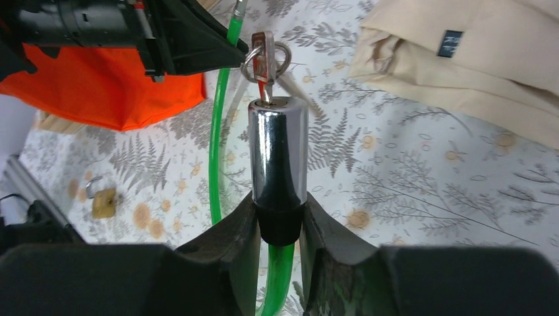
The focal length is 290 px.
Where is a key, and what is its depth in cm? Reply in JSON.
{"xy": [262, 37], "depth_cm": 10.6}
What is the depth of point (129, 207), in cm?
46.6
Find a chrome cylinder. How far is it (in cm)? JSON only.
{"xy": [278, 120], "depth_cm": 10.2}
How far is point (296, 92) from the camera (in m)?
0.347
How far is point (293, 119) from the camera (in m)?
0.103
